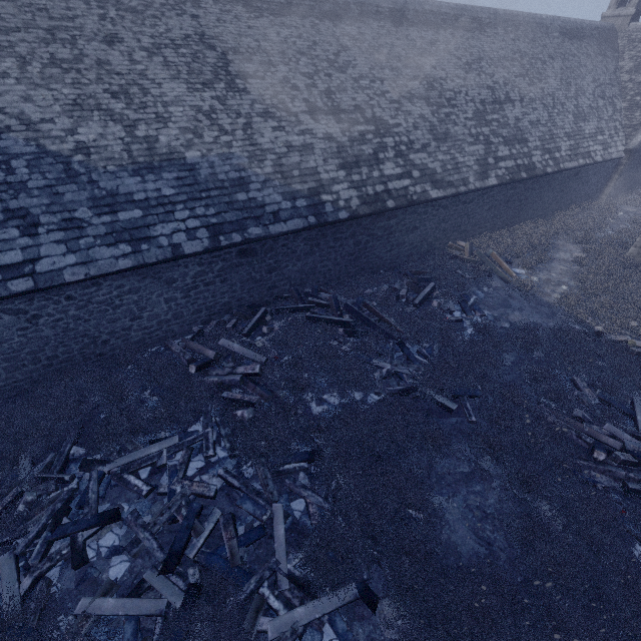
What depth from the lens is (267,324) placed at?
1050cm

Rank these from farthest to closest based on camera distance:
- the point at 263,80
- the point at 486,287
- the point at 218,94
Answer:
1. the point at 486,287
2. the point at 263,80
3. the point at 218,94

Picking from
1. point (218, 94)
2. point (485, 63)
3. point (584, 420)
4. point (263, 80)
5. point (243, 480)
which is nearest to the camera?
point (243, 480)

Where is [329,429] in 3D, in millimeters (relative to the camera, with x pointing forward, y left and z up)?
(7172, -191, -2432)

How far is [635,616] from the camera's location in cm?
488

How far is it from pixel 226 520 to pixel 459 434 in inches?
205

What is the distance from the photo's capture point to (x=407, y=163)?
39.4ft

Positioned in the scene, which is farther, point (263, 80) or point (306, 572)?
point (263, 80)

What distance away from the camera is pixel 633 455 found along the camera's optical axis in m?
6.67

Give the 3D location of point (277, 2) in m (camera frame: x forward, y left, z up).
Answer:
(11.57, 1.54, 11.48)

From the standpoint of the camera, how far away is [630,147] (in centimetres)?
1822

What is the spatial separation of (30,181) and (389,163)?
1046cm

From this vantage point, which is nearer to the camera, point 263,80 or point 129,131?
point 129,131

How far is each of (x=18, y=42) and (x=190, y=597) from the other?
1281cm

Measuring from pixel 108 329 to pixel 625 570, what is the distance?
11.8m

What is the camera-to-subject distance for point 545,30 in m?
18.3

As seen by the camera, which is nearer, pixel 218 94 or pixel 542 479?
pixel 542 479

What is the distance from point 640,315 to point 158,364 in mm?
15030

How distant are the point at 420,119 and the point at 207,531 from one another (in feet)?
49.7

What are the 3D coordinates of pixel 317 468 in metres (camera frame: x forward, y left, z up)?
(6.60, 0.05, -3.04)

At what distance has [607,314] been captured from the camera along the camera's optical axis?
36.0 feet

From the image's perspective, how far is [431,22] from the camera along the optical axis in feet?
48.4

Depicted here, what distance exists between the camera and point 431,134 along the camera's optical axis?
12953mm
